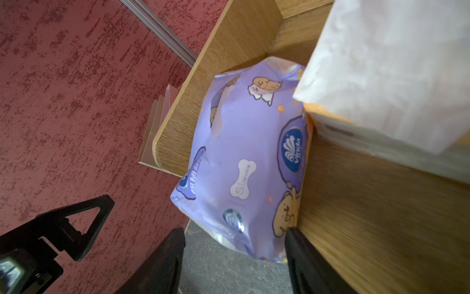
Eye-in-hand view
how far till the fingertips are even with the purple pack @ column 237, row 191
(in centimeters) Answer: 1.2
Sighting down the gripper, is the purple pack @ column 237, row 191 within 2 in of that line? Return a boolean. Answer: true
